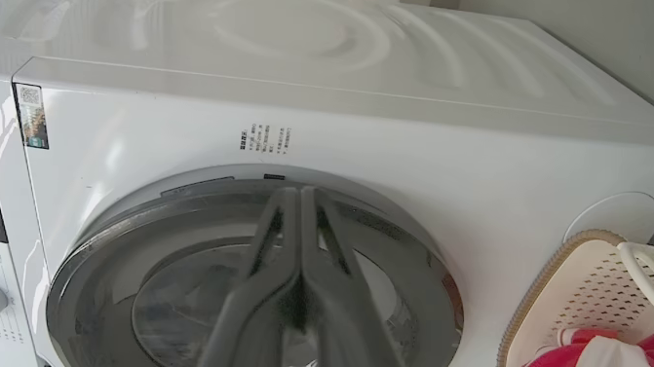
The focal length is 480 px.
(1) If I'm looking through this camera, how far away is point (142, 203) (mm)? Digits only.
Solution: 448
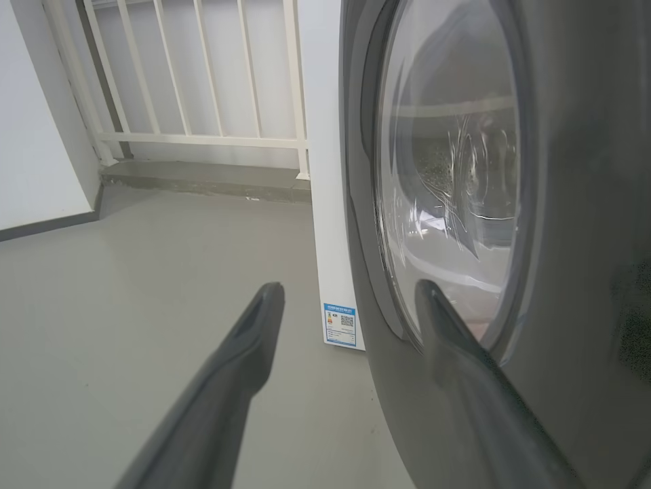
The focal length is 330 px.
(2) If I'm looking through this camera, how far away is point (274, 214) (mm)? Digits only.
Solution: 1243
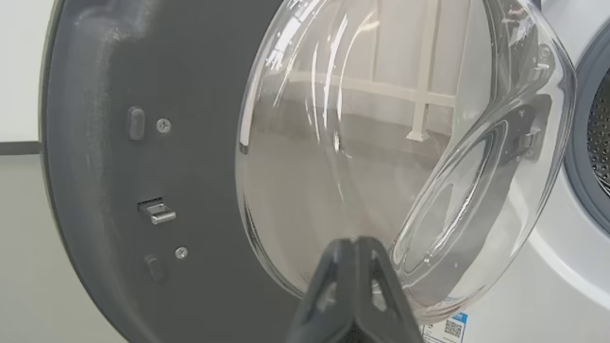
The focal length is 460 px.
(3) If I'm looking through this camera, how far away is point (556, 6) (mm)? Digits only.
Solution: 472
